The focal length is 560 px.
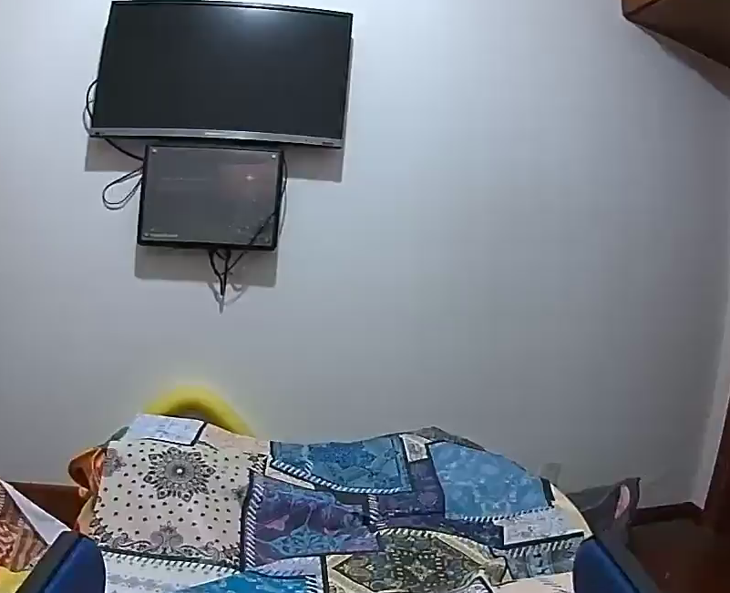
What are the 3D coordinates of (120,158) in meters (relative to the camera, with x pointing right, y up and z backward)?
(-0.705, 0.424, -1.505)

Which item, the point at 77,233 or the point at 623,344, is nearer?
the point at 77,233

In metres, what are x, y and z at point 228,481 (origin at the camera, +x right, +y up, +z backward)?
(-0.204, -0.272, -0.784)

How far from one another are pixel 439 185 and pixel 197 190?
28.77 inches

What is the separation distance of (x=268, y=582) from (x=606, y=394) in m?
1.689

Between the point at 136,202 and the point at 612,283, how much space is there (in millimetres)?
1610

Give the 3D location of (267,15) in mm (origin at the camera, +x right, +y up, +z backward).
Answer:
(-275, 846, -1507)

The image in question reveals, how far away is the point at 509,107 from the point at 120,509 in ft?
5.399

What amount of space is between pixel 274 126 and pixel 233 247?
1.200 feet

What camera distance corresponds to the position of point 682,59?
1.940 metres

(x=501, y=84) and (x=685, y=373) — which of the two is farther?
(x=685, y=373)

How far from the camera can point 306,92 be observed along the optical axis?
154.8cm

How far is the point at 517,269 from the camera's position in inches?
70.88

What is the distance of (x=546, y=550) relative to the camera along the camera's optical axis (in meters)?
0.730

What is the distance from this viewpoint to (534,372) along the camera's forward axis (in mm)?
1842

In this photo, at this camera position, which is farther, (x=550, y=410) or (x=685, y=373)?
(x=685, y=373)

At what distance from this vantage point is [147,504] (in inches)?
27.57

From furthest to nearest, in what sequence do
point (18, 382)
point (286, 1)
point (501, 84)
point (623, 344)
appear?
point (623, 344) → point (501, 84) → point (286, 1) → point (18, 382)

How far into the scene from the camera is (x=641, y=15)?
1.806m

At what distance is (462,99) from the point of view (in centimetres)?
172.6

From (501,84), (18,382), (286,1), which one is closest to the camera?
(18,382)

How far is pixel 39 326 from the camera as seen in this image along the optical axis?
147.3 cm

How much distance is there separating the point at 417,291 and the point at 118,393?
965 mm
